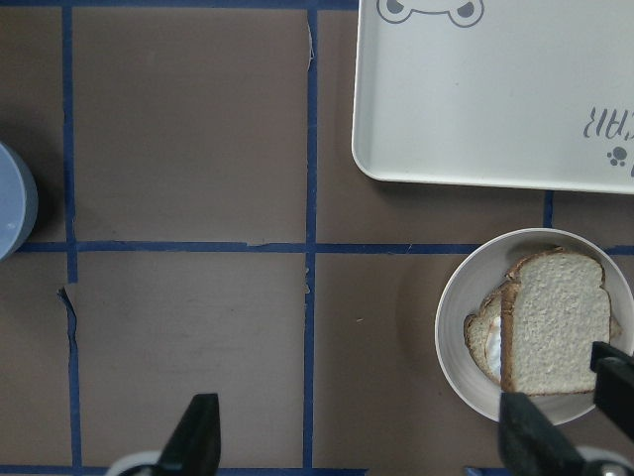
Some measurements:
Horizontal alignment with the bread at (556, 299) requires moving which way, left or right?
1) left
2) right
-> 2
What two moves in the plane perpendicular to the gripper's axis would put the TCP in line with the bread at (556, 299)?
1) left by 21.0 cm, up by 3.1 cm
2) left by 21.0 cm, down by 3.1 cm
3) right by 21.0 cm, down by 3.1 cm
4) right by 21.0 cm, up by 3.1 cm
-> 3
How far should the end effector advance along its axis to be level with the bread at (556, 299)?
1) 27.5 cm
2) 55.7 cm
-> 1
